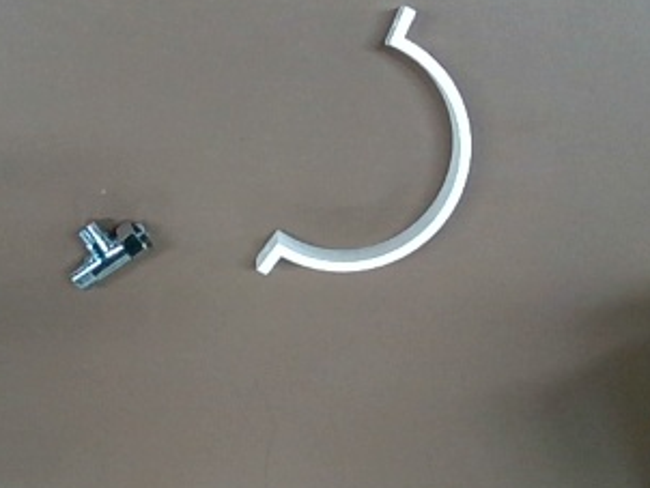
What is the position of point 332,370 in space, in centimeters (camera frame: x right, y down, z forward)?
(0.4, 9.0, 59.8)

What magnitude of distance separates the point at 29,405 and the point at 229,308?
16.4cm

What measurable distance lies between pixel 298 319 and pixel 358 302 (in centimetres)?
4.3

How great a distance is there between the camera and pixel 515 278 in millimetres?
589

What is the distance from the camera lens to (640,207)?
58.1 centimetres

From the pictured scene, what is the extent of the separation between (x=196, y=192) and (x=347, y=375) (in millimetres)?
168

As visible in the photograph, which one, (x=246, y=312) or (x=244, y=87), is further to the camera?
(x=246, y=312)

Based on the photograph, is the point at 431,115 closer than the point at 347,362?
Yes

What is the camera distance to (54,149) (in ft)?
1.78

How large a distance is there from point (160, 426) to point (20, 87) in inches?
10.22

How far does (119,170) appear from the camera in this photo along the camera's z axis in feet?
1.80

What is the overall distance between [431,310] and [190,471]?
0.21 metres

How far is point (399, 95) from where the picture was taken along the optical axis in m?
0.55

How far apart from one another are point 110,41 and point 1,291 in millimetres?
191

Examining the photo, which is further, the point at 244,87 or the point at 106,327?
the point at 106,327

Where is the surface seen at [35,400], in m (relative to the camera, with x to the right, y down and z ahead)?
(-0.210, 0.114, 0.589)

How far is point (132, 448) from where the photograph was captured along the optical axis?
1.981 feet

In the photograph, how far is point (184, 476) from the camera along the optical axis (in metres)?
0.61

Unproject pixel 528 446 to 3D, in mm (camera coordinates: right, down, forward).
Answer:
(144, 146, 624)

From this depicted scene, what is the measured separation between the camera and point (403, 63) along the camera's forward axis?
0.54m

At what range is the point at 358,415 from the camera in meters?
0.61
